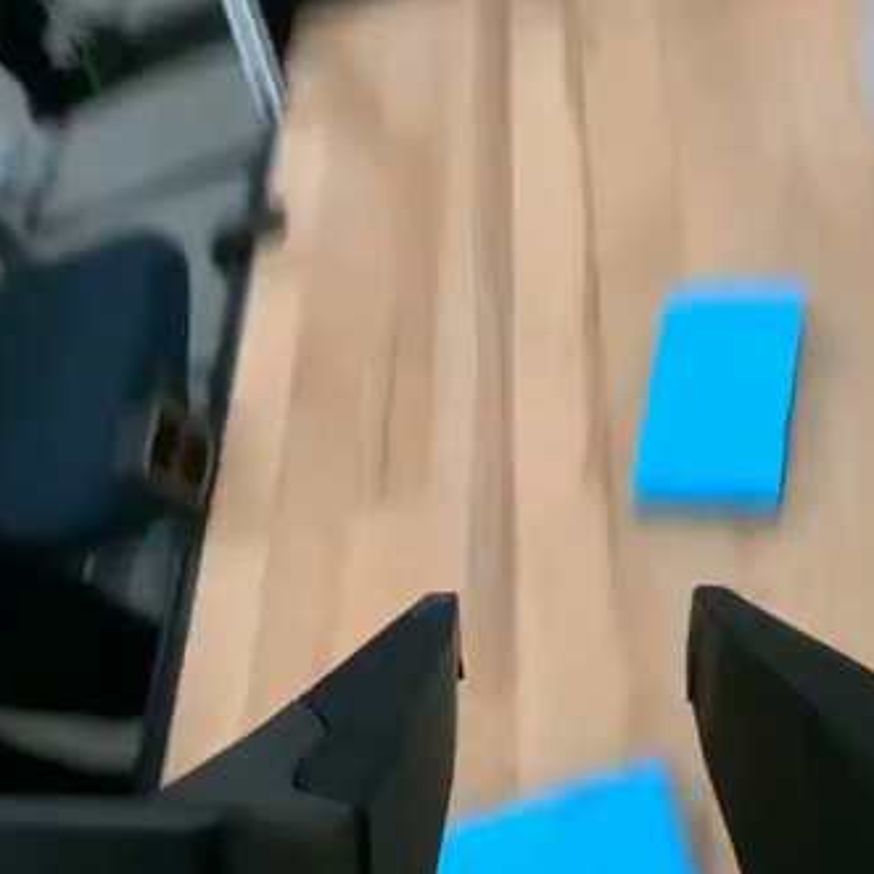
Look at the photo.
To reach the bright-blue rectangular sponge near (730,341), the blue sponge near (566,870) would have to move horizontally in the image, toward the right.
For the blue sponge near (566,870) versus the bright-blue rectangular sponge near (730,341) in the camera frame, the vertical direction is down.
